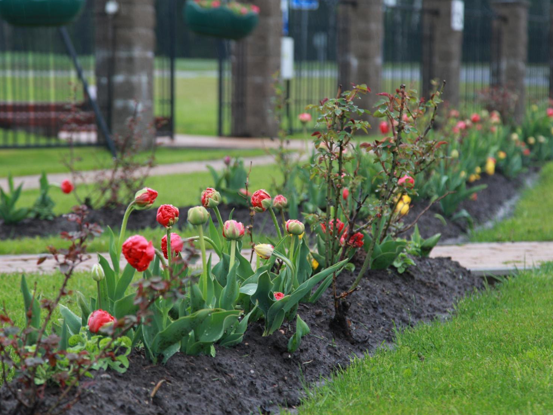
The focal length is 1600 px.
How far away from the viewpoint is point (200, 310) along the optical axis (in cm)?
570

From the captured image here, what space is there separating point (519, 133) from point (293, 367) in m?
14.9

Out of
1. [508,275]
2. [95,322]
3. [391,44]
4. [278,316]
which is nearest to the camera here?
[95,322]

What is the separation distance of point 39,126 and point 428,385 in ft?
87.8

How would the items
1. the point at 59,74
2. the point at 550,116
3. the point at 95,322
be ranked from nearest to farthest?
the point at 95,322
the point at 550,116
the point at 59,74

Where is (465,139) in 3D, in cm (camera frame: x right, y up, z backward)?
(194, 69, -1641)

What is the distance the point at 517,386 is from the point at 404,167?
1.84 m

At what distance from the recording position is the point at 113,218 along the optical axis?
43.2ft

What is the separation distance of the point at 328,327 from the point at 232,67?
76.2 feet

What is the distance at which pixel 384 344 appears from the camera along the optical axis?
7242mm

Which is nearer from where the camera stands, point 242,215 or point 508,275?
point 508,275

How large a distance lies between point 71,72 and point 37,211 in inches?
2639

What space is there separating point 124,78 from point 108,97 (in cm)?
88

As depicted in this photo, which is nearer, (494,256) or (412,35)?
(494,256)

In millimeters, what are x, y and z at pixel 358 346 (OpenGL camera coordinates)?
(365, -620, -7126)

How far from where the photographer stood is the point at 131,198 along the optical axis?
13.7 metres

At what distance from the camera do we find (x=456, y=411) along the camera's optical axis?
216 inches

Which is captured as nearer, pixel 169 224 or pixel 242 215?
pixel 169 224

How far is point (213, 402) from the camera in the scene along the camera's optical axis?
18.9 feet

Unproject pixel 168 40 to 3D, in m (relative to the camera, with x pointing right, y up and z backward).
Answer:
(-2.50, 3.85, -36.83)

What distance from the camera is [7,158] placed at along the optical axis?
23.7 meters

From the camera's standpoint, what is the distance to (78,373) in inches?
193

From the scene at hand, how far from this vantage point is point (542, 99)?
35.1 m
